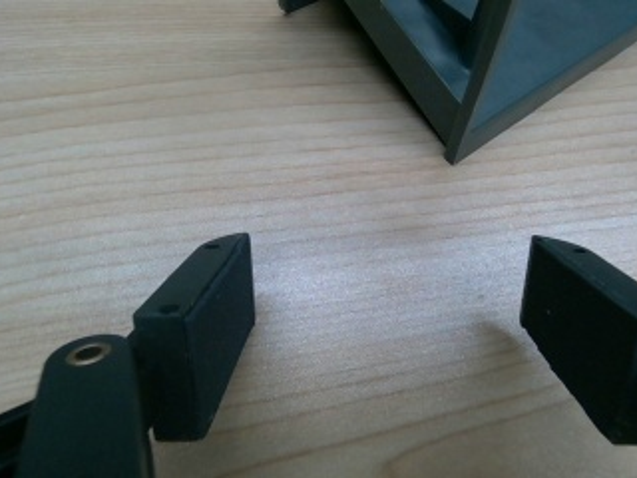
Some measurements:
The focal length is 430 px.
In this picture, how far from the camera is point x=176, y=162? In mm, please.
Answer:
134 mm
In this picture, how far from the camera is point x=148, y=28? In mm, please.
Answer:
164 mm
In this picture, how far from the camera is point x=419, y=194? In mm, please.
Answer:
129 mm
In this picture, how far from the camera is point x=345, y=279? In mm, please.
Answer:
116 mm
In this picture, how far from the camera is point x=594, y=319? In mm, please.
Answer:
69 mm
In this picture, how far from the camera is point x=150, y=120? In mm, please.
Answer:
142 mm
